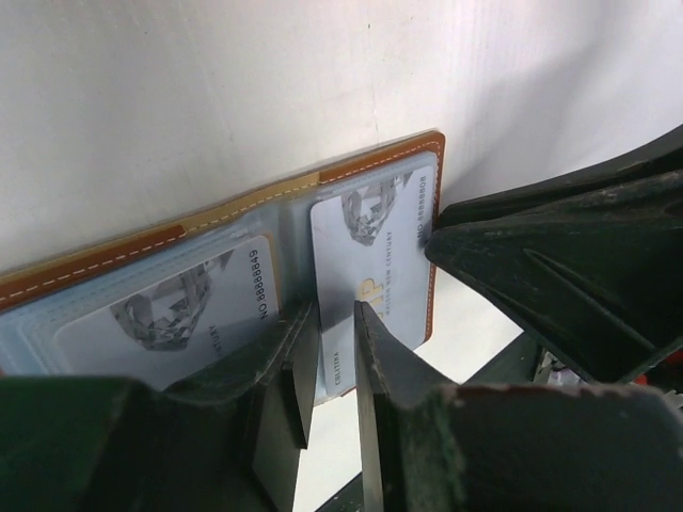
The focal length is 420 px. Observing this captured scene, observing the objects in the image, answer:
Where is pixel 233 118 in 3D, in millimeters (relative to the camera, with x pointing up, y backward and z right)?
(34, -107, -28)

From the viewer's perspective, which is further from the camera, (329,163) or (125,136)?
(329,163)

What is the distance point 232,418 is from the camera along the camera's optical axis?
52 mm

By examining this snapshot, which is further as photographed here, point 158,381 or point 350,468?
point 350,468

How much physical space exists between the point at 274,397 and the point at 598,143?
253 mm

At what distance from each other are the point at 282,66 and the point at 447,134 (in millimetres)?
75

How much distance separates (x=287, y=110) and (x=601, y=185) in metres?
0.110

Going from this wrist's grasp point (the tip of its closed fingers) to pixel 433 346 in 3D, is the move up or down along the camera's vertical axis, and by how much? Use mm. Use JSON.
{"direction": "down", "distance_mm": 34}

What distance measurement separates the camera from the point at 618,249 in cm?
12.6

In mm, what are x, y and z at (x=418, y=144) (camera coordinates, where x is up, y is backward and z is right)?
(39, -149, 27)

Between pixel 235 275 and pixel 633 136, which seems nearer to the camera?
pixel 235 275

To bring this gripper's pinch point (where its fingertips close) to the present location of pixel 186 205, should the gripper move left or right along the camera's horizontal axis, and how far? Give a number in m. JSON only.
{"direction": "left", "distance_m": 0.036}

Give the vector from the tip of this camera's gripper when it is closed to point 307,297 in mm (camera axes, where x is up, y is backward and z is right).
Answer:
(2, 9, -7)

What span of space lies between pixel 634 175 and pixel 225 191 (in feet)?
0.438

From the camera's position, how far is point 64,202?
9.3 cm

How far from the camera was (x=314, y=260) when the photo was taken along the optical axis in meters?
0.134

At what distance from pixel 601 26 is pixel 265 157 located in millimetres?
179

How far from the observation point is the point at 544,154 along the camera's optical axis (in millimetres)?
214

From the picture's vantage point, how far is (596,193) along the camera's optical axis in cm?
13.5

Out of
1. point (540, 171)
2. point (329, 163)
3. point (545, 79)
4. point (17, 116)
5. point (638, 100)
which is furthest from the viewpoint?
point (638, 100)

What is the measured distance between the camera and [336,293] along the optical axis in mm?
146

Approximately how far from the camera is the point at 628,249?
0.125 m

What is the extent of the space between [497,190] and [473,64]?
6.7cm

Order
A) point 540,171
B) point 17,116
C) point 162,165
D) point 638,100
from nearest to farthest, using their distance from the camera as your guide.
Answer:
point 17,116
point 162,165
point 540,171
point 638,100

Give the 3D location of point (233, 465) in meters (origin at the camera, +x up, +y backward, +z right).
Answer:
(-0.030, -0.060, -0.016)

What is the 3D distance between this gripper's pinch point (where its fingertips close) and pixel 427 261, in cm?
4.8

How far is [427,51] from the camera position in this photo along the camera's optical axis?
0.136 m
